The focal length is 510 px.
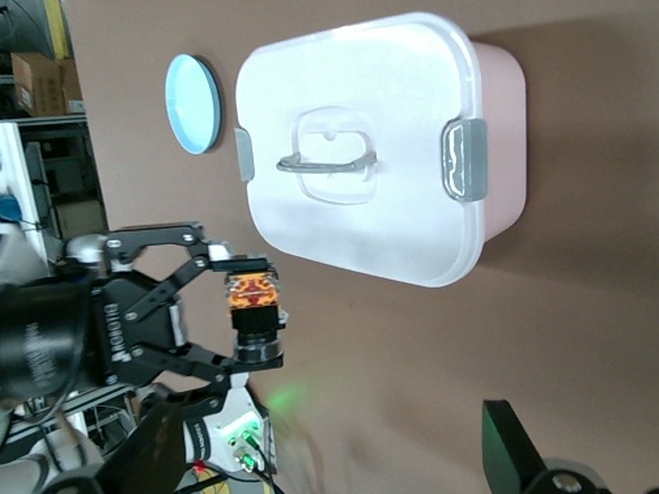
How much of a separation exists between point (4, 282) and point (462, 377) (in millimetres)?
516

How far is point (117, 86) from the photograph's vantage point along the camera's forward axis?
4.181 ft

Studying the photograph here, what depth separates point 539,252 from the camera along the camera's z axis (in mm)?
529

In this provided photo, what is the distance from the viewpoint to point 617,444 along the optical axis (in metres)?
0.516

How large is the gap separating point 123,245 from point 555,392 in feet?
1.547

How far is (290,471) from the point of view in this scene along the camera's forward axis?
1.080m

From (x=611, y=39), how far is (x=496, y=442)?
0.428m

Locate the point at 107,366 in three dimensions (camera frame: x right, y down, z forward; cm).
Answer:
(-14.7, 7.9, 34.9)

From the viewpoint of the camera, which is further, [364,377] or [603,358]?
[364,377]

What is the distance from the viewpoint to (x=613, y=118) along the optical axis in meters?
0.439

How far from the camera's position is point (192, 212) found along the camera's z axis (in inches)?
44.23

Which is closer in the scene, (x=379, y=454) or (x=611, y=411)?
(x=611, y=411)

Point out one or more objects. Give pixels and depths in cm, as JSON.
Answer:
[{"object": "switch", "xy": [253, 303], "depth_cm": 37.9}]

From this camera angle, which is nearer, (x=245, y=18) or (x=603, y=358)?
(x=603, y=358)

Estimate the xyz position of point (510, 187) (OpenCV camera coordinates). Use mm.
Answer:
(174, -57, 472)

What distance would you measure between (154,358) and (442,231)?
244 millimetres

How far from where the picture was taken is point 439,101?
0.396 metres

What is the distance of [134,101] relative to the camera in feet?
3.982
